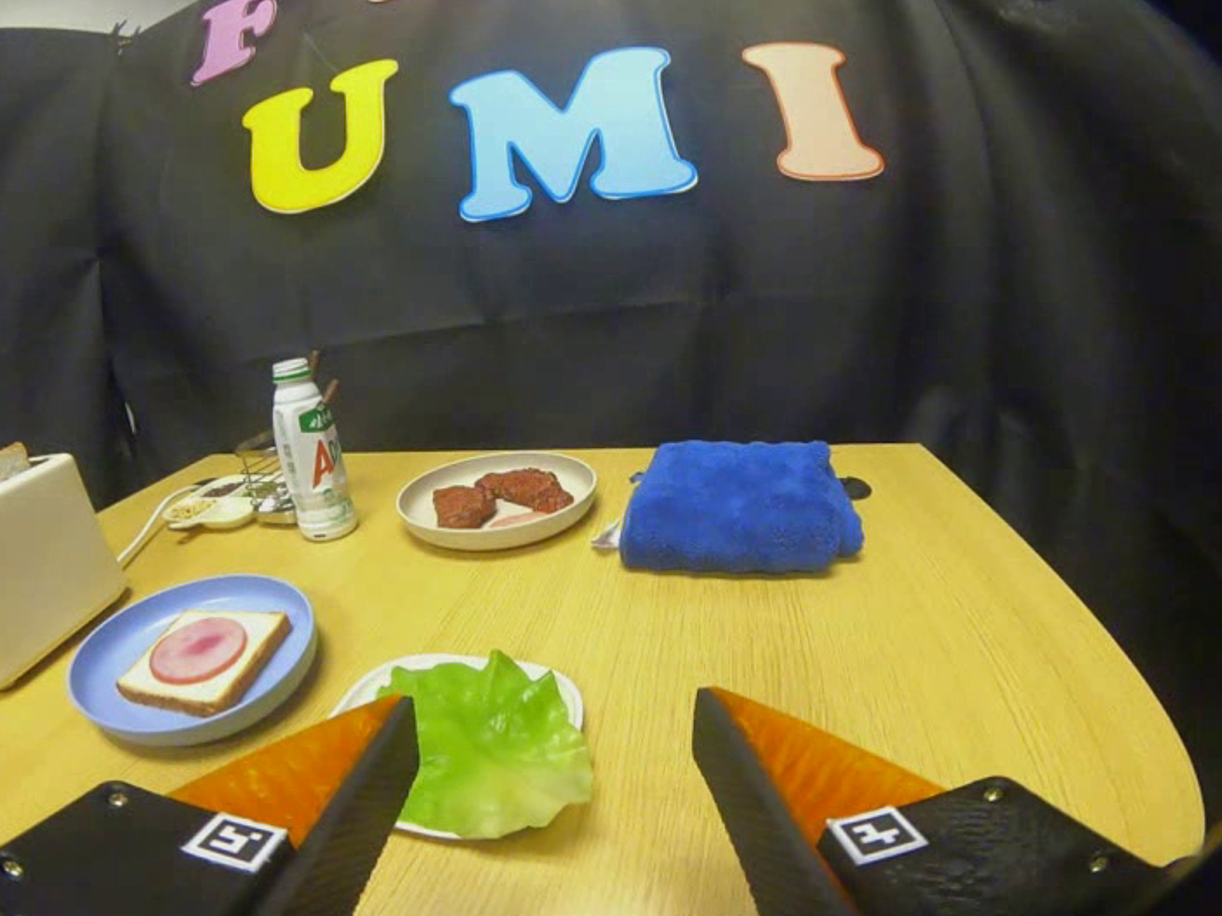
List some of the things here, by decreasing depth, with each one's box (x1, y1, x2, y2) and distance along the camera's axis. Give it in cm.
- colorful foam letter: [242, 59, 400, 214], 76.3 cm
- colorful foam letter: [448, 47, 697, 222], 63.4 cm
- colorful foam letter: [742, 42, 885, 181], 59.3 cm
- brown meat piece: [476, 468, 574, 513], 58.2 cm
- brown meat piece: [433, 485, 495, 528], 55.9 cm
- white green bottle: [271, 358, 356, 541], 51.9 cm
- white plate: [396, 452, 596, 551], 48.6 cm
- blue folded towel: [621, 441, 864, 574], 41.7 cm
- toast slice: [116, 608, 292, 716], 34.6 cm
- blue plate: [68, 575, 316, 746], 32.5 cm
- bread slice with ham: [116, 608, 290, 716], 30.4 cm

